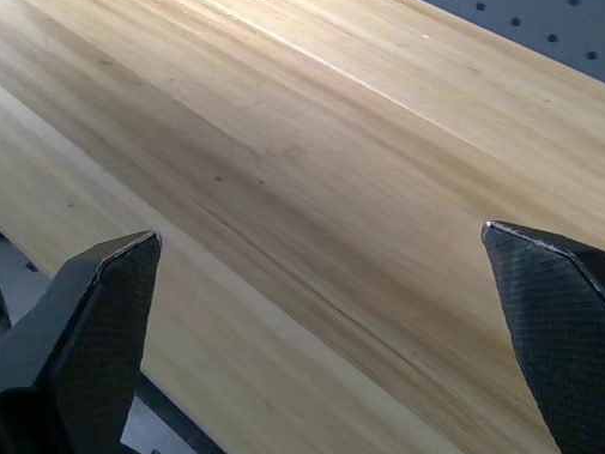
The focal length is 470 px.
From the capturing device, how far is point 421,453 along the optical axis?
0.18 meters

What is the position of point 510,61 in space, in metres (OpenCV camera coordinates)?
(0.135, -0.107, 0.306)

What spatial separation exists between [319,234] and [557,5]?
211 millimetres

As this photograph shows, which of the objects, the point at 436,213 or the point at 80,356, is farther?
the point at 436,213

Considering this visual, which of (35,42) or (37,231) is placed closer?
(37,231)

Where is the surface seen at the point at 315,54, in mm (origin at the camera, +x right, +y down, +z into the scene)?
(8, -111, 298)

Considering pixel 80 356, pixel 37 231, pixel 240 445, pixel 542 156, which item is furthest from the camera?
pixel 542 156

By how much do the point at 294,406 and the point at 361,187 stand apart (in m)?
0.11

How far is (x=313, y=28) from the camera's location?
0.32 m

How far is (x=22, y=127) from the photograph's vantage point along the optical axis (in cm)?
25.2

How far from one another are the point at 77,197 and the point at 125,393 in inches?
6.95

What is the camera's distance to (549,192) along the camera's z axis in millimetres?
246

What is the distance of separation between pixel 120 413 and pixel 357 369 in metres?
0.13

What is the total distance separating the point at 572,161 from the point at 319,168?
138 mm

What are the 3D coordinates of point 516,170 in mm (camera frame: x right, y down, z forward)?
(113, -30, 253)

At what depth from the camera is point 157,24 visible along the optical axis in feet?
1.01

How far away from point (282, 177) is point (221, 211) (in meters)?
0.04

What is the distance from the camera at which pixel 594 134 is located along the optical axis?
0.27 metres

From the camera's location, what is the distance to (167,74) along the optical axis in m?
0.28

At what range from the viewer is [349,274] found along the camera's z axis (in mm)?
213

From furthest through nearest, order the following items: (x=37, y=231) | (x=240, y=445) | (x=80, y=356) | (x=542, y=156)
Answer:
(x=542, y=156) → (x=37, y=231) → (x=240, y=445) → (x=80, y=356)

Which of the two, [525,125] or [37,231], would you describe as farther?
[525,125]

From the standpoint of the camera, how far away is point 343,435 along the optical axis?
178 millimetres
